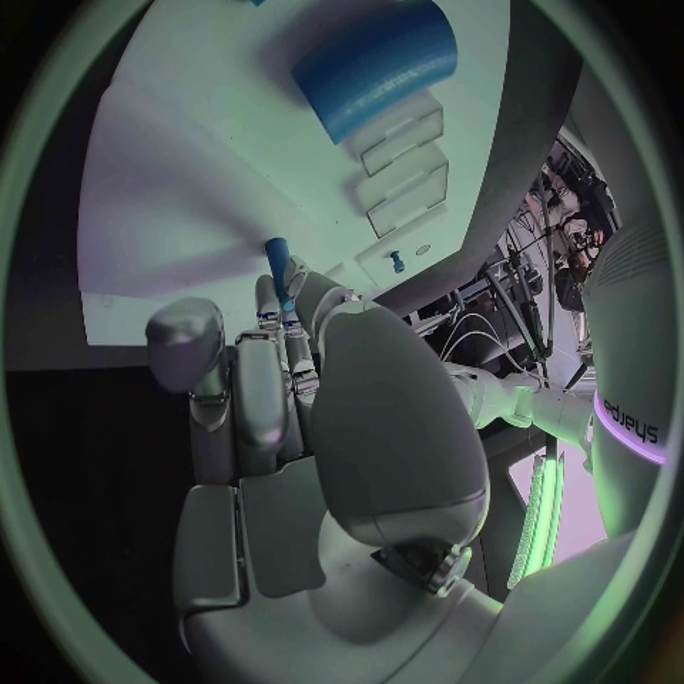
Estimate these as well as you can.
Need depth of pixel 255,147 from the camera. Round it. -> From the lens, pixel 255,147 is about 0.07 metres away.
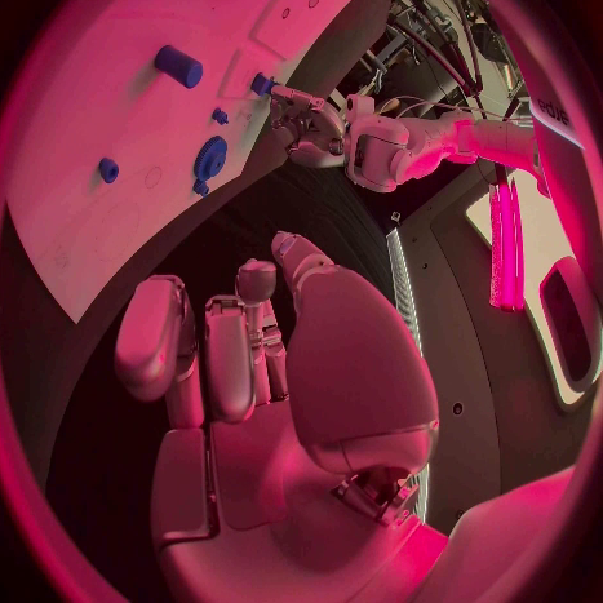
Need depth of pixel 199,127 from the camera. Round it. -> From the lens, pixel 199,127 is about 0.15 metres away.
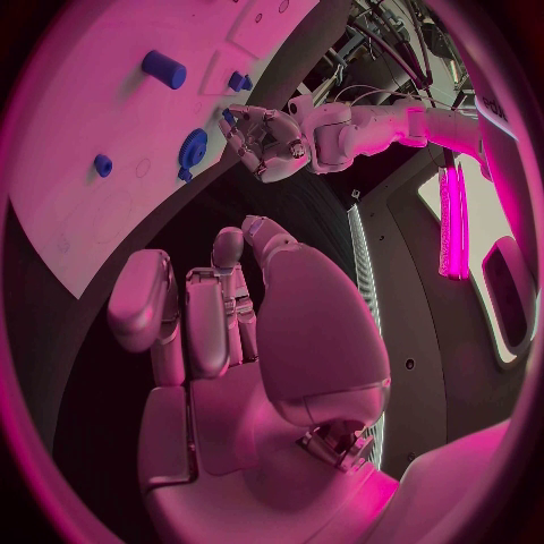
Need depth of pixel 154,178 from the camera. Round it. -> From the lens, pixel 154,178 is about 0.17 metres away.
